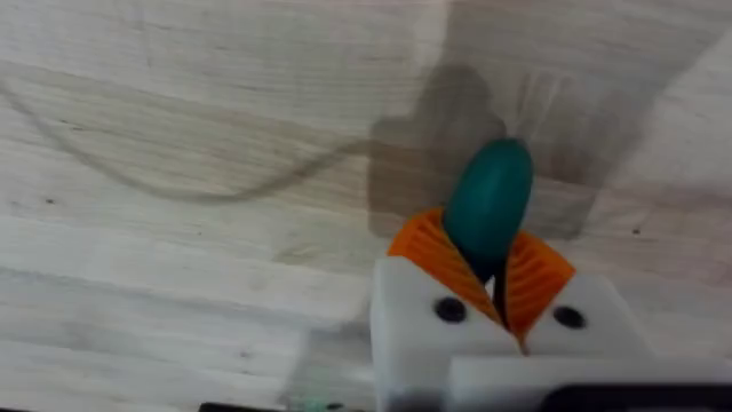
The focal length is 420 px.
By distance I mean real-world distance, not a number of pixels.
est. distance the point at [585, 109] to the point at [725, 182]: 8.3 cm.
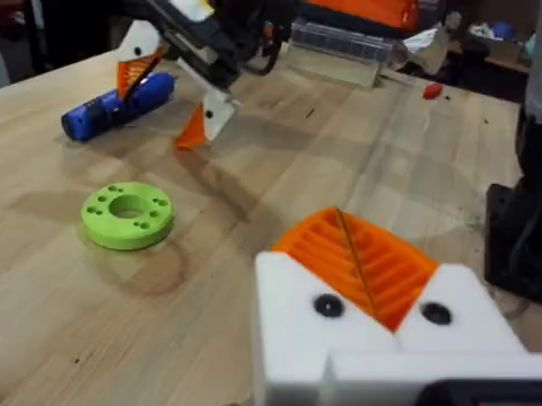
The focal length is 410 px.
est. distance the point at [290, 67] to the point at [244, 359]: 68.8 cm.
